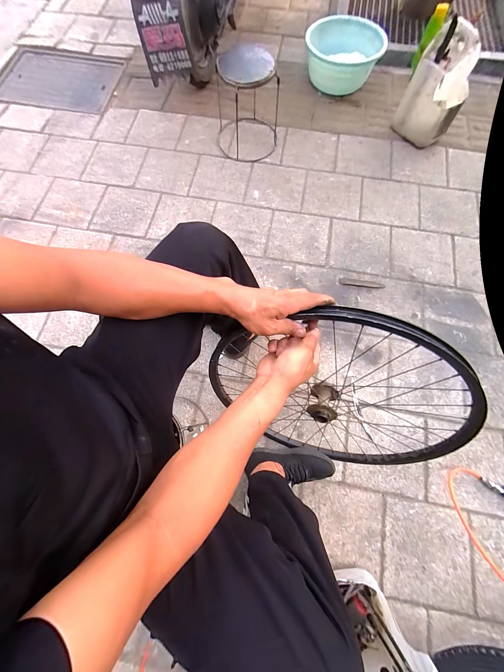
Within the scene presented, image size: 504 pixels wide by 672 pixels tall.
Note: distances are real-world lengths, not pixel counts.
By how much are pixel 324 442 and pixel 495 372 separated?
0.636 meters

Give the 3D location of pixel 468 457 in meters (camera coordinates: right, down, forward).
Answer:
(0.673, 0.376, 0.771)

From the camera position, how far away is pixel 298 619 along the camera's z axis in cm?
32.6

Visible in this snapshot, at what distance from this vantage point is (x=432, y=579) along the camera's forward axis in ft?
2.239

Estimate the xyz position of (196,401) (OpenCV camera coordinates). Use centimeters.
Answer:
(-18.8, 22.1, 83.5)

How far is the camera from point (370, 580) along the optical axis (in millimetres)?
625

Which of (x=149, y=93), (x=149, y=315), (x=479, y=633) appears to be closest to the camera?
(x=149, y=315)

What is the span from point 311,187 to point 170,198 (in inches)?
23.97

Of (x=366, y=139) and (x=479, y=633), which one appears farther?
(x=366, y=139)

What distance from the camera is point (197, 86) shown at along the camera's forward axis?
1171 mm

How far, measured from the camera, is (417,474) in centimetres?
76.2

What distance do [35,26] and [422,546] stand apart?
294.5 cm

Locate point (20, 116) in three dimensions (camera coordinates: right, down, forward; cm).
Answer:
(-108.8, -103.3, 116.7)

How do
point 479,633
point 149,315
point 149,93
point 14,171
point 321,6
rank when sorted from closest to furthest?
point 149,315, point 479,633, point 14,171, point 149,93, point 321,6

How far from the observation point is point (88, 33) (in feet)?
4.424

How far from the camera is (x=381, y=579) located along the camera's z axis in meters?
0.687

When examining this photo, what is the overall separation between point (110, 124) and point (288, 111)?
0.846m

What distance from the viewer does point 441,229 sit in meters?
1.007

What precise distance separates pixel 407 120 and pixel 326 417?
4.268 feet

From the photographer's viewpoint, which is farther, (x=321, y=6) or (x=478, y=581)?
(x=321, y=6)

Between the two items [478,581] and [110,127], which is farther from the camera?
[110,127]

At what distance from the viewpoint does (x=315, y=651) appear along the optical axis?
309 mm

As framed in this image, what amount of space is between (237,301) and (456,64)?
1347mm
